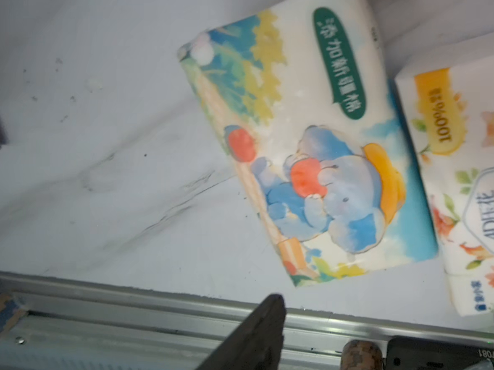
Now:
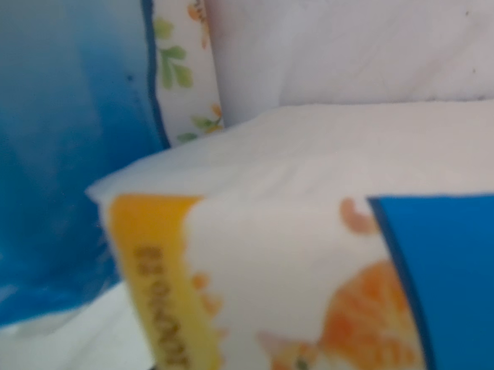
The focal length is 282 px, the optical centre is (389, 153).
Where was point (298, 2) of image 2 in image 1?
out of view
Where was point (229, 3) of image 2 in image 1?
out of view
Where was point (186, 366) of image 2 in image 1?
moved
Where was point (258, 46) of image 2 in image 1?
out of view
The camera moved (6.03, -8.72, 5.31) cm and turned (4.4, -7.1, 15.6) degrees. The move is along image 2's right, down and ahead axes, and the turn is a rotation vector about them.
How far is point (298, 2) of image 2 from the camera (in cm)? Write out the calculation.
In image 1: out of view, so can't triangulate
Depth by eye ≈ 9.4 cm
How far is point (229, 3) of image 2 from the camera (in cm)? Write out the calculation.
In image 1: out of view, so can't triangulate
Depth by eye ≈ 9.6 cm
